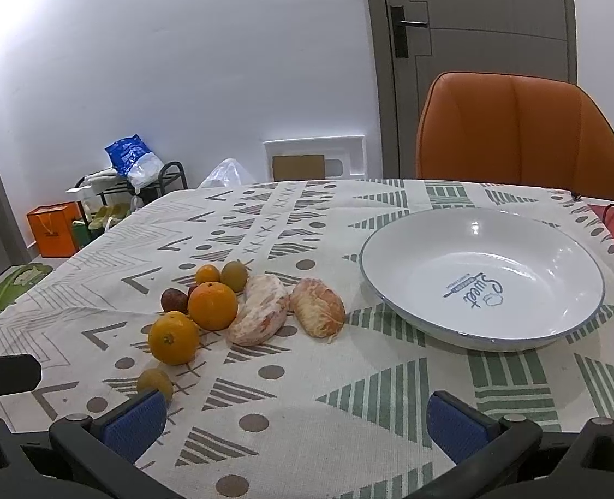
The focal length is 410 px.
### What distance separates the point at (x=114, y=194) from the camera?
About 199 centimetres

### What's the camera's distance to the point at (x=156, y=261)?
About 44 centimetres

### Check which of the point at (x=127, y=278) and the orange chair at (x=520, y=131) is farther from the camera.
The orange chair at (x=520, y=131)

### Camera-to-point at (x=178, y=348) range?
About 28 centimetres

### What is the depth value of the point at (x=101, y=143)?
About 203 centimetres

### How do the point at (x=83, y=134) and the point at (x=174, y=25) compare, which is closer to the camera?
The point at (x=174, y=25)

